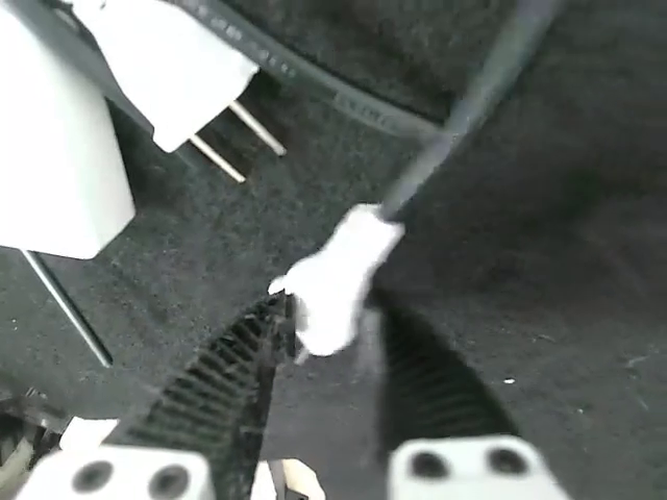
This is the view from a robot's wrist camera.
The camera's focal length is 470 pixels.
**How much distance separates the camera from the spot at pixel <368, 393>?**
I'd estimate 16.7 cm.

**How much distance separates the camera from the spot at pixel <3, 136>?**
I'd estimate 9.6 cm.

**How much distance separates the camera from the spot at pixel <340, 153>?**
I'd estimate 10.0 cm.

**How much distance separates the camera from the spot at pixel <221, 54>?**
I'd estimate 8.5 cm.

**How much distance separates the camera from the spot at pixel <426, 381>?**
I'd estimate 9.7 cm.

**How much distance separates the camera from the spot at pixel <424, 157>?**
I'd estimate 9.6 cm.

